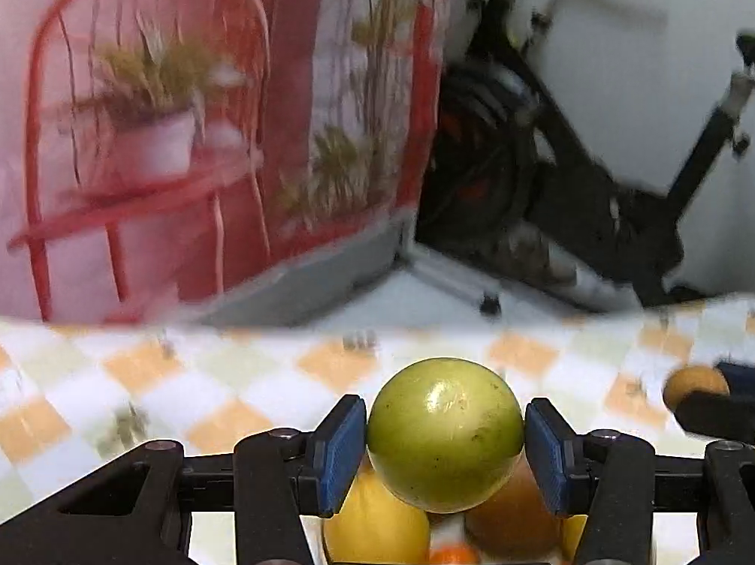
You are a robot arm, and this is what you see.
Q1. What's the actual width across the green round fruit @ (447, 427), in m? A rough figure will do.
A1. Something like 0.04 m.

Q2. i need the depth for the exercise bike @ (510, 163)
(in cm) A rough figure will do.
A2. Looks like 135 cm.

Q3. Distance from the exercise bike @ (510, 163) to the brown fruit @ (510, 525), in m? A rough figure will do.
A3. That's roughly 1.15 m.

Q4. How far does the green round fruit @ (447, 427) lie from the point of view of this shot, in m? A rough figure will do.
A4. About 0.14 m.

